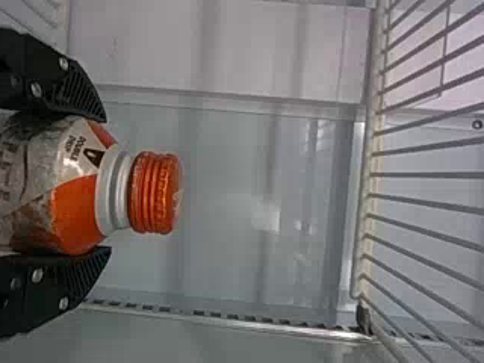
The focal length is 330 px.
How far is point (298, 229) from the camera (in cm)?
30.3
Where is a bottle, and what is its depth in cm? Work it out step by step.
Pixel: (111, 189)
Opposite edges: (54, 249), (65, 118)
Apparent size = √((65 − 54)² + (249 − 118)²) = 131 px
True size ≈ 5.6 cm
Depth = focal length × true size ÷ apparent size = 330 × 5.6 ÷ 131 = 14.1 cm
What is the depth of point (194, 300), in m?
0.299
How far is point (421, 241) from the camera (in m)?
0.302
